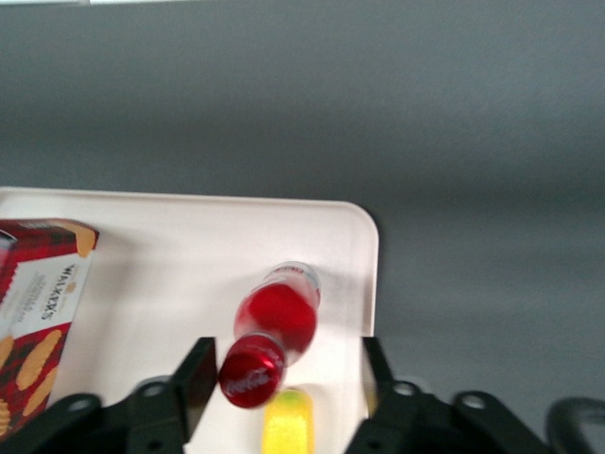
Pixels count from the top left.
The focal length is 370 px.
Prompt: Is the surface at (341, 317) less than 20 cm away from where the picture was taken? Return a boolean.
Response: false

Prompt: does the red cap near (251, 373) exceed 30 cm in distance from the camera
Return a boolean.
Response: false

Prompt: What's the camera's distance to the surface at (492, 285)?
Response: 33.0 cm from the camera.

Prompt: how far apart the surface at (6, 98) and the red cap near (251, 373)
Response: They're about 37.7 cm apart.

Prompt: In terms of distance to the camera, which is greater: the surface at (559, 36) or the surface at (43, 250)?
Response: That would be the surface at (559, 36).

